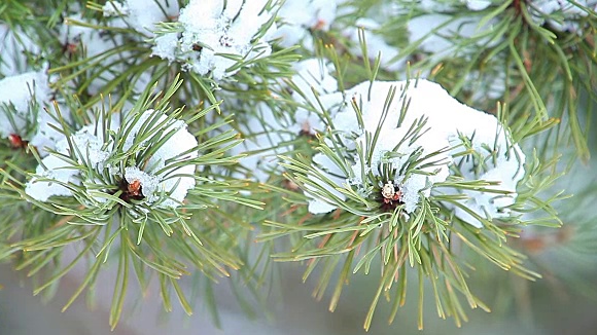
**Tell me: the clump of snow on branch tip at (418, 149) or point (84, 48), which is nearer the camera? Reply in plain English.**
The clump of snow on branch tip at (418, 149) is nearer.

**What's the z-distance of point (166, 40) from the camera? Roughly is fine. Reply in plain English.**
Its depth is about 16 in.

**depth from camera for point (103, 168)
Roughly is fine. Reply in plain English.**
15 in from the camera.

**Work out how far point (421, 140) is from the camera's viewpoint. Roughly is fine. Reply in plain English.**
Estimated at 15 in.

